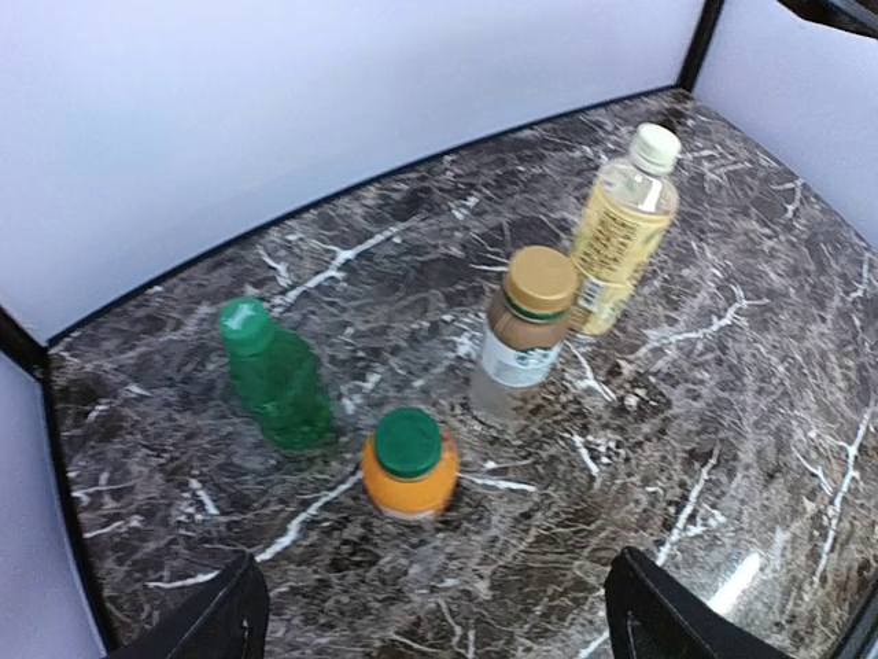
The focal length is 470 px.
How much is the width of the golden-brown cap at pixel x=541, y=278? Answer in centimeters. A gripper closing on the golden-brown cap at pixel x=541, y=278 needs an opening of about 3.8 centimetres.
How far into the scene is the cream-white cap at pixel x=653, y=151, counting from the camera? Answer in centimeters. From where the picture was taken, the cream-white cap at pixel x=653, y=151 is about 26.4 centimetres away.
